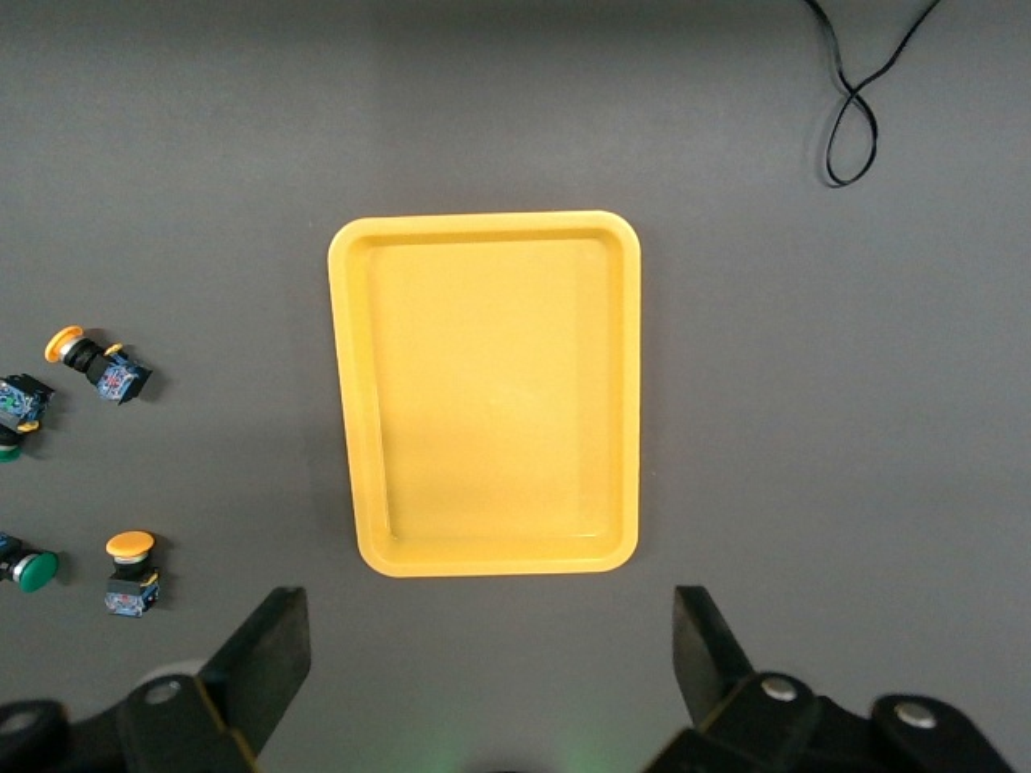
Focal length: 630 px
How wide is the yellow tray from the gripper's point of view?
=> about 26.6 cm
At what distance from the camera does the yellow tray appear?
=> about 58.2 cm
